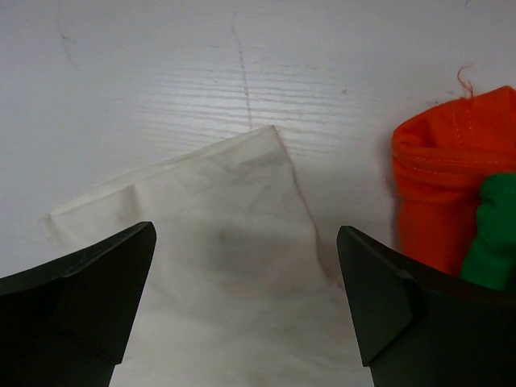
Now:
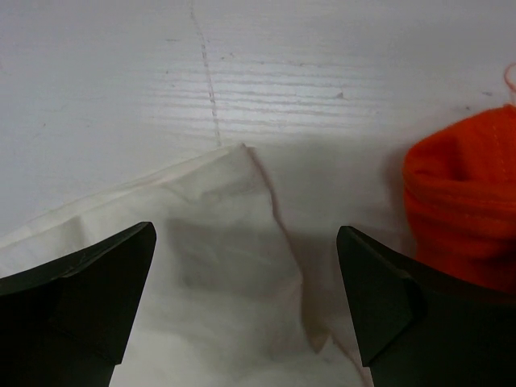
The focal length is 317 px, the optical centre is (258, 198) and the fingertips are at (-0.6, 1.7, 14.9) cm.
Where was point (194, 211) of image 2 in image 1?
[231, 178]
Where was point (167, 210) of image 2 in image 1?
[209, 178]
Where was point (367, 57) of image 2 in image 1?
[363, 65]
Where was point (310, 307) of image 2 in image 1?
[320, 255]
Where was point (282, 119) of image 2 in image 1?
[300, 109]
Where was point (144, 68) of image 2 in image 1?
[193, 67]
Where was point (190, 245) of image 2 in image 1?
[227, 204]
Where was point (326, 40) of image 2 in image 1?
[333, 51]
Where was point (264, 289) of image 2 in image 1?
[284, 240]
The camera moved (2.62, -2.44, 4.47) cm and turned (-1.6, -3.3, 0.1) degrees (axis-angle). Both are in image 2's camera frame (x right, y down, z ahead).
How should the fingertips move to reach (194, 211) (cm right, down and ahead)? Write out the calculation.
Same point in image 1: (231, 178)
Lens distortion: small
Corrected for the turn = (231, 178) rotated by (1.6, 3.3, -0.1) degrees = (249, 169)
Disparity in x = 249 - 194 = 55 px
Pixels from centre = 249 - 258 = -9 px
Depth = (focal length * move right - pixels from centre * move ahead) / disparity = (317 * 2.62 - (-9) * 4.47) / 55 = (830.54 - (-40.23)) / 55 = 870.77 / 55 = 15.8 cm
Right of the camera = (x - centre x) * depth / focal length = (194 - 258) * 15.8 / 317 = -3.2 cm
Down from the camera = (y - centre y) * depth / focal length = (211 - 198) * 15.8 / 317 = 0.6 cm
From the fingertips = (right, down, depth) - fingertips = (-3.2, 0.6, 15.8) - (-0.6, 1.7, 14.9) = (-2.6, -1.1, 0.9) cm
Between the fingers? maybe
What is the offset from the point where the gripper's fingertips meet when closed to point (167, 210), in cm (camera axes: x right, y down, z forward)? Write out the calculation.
Same point in image 1: (209, 178)
Lens distortion: small
Corrected for the turn = (209, 178) rotated by (1.6, 3.3, -0.1) degrees = (227, 169)
Disparity in x = 227 - 167 = 60 px
Pixels from centre = 227 - 258 = -31 px
Depth = (focal length * move right - pixels from centre * move ahead) / disparity = (317 * 2.62 - (-31) * 4.47) / 60 = (830.54 - (-138.57)) / 60 = 969.11 / 60 = 16.2 cm
Right of the camera = (x - centre x) * depth / focal length = (167 - 258) * 16.2 / 317 = -4.7 cm
Down from the camera = (y - centre y) * depth / focal length = (210 - 198) * 16.2 / 317 = 0.6 cm
From the fingertips = (right, down, depth) - fingertips = (-4.7, 0.6, 16.2) - (-0.6, 1.7, 14.9) = (-4.1, -1.1, 1.3) cm
Between the fingers? no
